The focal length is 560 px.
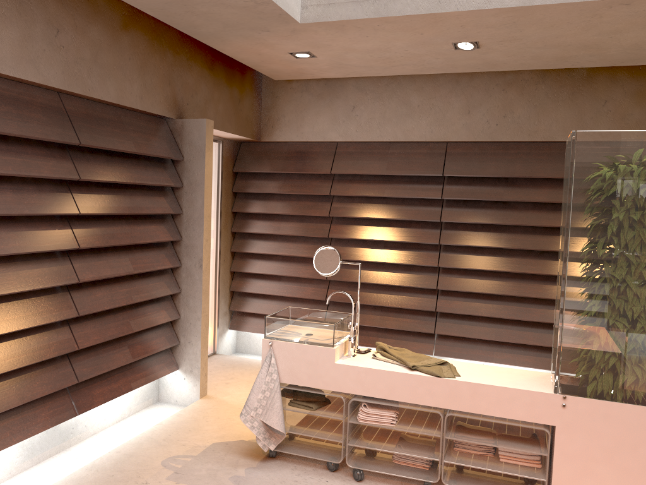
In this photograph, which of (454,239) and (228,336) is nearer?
(454,239)

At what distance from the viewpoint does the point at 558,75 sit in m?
4.36

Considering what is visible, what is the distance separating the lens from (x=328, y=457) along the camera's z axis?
3.03 m

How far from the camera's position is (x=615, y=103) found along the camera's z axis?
4.24 metres

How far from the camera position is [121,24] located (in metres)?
3.41

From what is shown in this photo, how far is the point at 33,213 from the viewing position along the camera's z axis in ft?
9.14

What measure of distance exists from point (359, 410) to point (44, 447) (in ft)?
5.94

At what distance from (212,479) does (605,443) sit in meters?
1.91

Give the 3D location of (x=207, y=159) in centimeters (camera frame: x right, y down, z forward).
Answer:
(-82, -58, 394)

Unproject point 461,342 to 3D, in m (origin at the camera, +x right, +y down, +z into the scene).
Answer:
(1.17, 0.84, 4.71)

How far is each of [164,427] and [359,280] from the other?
156 centimetres

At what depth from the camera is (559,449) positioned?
259cm

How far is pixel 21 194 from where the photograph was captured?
2.77 metres

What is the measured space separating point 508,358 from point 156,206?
299 cm

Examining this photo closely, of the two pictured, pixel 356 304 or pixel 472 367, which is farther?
pixel 356 304

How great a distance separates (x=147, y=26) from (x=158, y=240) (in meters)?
1.39

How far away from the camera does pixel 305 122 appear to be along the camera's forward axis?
200 inches

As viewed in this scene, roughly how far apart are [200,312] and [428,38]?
2404 millimetres

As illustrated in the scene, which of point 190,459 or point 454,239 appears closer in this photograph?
point 190,459

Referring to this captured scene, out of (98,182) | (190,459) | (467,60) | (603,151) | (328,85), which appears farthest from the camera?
(328,85)

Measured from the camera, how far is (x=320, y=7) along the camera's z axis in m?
3.27

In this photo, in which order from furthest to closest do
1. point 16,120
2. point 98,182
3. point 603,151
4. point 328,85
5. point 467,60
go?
1. point 328,85
2. point 467,60
3. point 98,182
4. point 16,120
5. point 603,151

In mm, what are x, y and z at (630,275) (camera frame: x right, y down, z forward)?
(1347, 142, 2450)
